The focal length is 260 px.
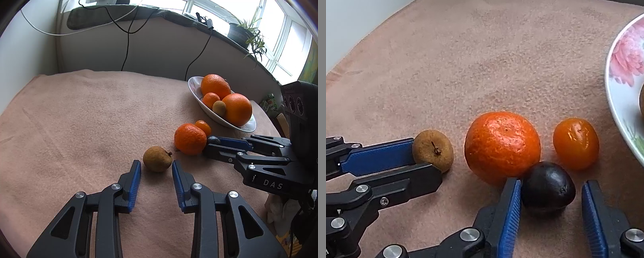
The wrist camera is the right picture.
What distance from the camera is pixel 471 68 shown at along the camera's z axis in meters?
0.22

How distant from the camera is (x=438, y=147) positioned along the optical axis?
15.5 cm

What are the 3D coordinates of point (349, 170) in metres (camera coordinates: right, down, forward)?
(-0.094, 0.028, 0.156)

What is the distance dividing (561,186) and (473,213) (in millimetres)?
56

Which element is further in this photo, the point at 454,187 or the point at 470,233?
the point at 454,187

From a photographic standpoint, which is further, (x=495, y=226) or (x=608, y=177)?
(x=608, y=177)

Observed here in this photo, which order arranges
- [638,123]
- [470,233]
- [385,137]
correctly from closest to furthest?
[470,233] → [638,123] → [385,137]

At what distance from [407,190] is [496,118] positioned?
6.2 cm

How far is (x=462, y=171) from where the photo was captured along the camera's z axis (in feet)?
0.52

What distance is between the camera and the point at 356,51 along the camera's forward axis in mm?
371

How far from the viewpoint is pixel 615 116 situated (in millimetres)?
103

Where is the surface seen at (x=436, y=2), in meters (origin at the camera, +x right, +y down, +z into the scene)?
(-0.088, -0.199, 0.373)

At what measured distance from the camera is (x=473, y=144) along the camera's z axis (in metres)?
0.13

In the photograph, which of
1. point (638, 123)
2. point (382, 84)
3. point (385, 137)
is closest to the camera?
point (638, 123)

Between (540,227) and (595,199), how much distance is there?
1.48 inches

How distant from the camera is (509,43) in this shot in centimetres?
22.0

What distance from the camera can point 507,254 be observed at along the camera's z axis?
3.12 inches

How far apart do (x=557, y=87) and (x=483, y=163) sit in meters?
0.08

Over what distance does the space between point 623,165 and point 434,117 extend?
0.14 metres

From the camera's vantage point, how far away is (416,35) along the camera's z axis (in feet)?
1.04

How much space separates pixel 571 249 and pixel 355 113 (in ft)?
0.82

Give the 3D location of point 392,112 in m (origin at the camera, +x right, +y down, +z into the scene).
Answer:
(-0.088, -0.014, 0.231)

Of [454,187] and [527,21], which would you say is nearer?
[454,187]
